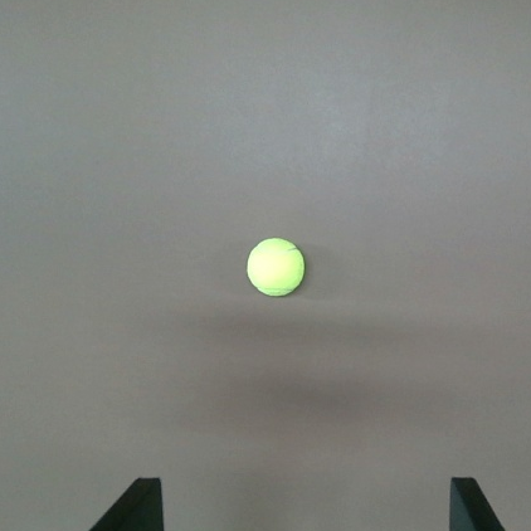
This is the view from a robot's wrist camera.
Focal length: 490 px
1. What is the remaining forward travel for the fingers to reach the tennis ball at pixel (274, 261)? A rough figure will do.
0.39 m.
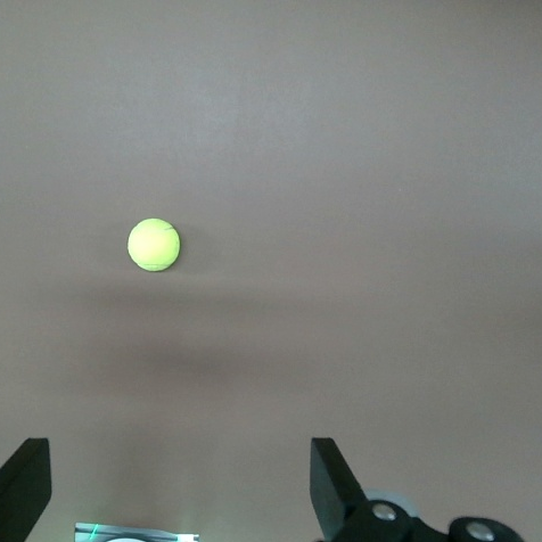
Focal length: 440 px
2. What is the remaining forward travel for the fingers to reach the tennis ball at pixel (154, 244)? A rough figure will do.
0.39 m.
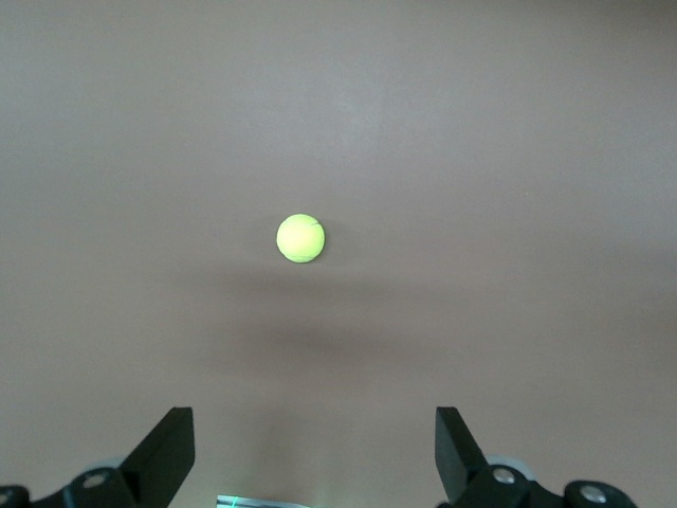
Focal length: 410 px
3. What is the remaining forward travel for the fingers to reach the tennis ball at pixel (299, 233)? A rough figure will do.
0.39 m.
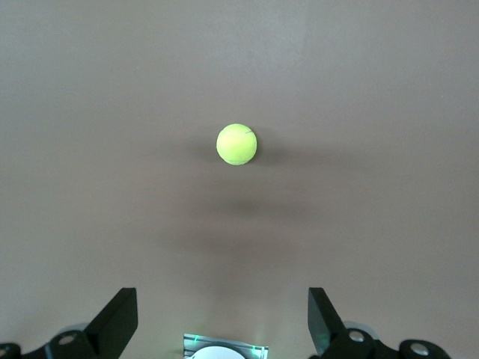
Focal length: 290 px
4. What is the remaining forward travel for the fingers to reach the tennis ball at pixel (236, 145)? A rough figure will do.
0.30 m.
